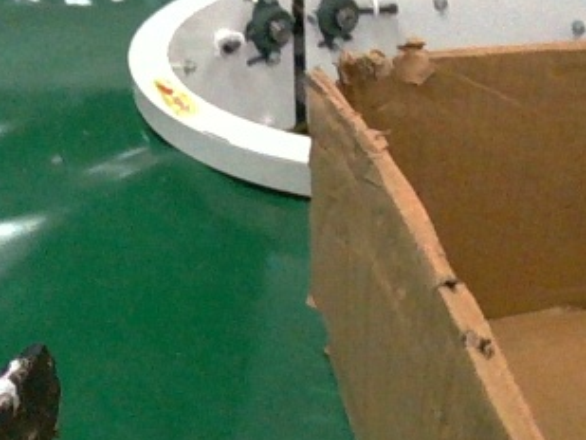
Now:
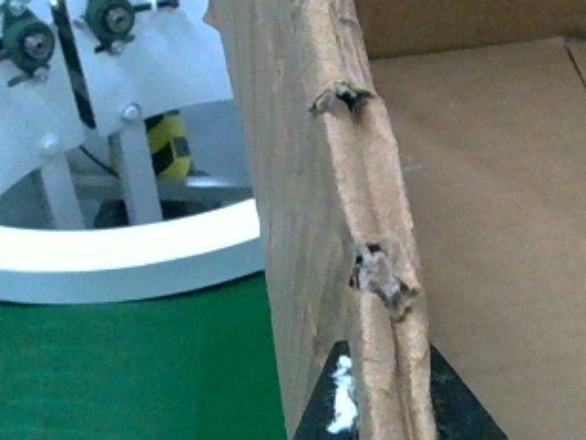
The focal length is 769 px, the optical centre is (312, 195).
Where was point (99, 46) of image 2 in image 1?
[322, 41]
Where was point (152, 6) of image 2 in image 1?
[374, 11]
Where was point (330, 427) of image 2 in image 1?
on the gripper
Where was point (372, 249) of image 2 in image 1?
moved
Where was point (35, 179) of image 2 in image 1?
hidden
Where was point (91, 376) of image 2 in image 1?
hidden
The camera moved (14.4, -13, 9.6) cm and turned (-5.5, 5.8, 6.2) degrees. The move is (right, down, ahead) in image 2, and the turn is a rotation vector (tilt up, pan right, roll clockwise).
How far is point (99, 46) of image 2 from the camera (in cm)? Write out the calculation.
Match in image 1: (322, 41)
Lens distortion: small
Corrected for the turn = (322, 41) rotated by (5.5, -5.8, -6.2) degrees = (222, -34)
Disparity in x = 222 - 99 = 123 px
Pixels from centre = 222 - 312 = -90 px
Depth = (focal length * move right - pixels from centre * move ahead) / disparity = (769 * 14.4 - (-90) * 9.6) / 123 = (11073.6 - (-864)) / 123 = 11937.6 / 123 = 97.1 cm
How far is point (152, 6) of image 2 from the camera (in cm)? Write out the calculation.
Match in image 1: (374, 11)
Lens distortion: small
Corrected for the turn = (374, 11) rotated by (5.5, -5.8, -6.2) degrees = (272, -70)
Disparity in x = 272 - 152 = 120 px
Pixels from centre = 272 - 312 = -40 px
Depth = (focal length * move right - pixels from centre * move ahead) / disparity = (769 * 14.4 - (-40) * 9.6) / 120 = (11073.6 - (-384)) / 120 = 11457.6 / 120 = 95.5 cm
